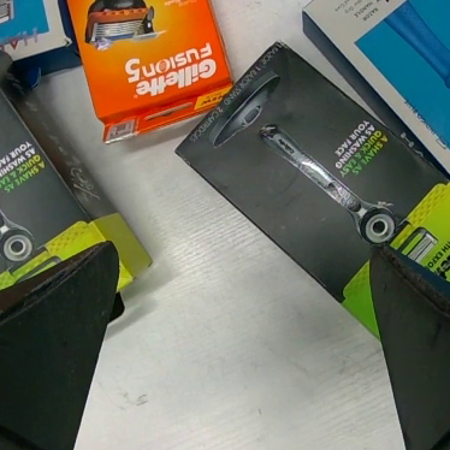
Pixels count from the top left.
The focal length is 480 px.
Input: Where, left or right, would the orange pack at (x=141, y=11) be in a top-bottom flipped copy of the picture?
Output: Left.
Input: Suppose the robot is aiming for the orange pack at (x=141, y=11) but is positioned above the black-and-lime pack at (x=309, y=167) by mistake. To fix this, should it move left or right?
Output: Left.
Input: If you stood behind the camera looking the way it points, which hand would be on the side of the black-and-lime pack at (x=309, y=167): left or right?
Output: Right.
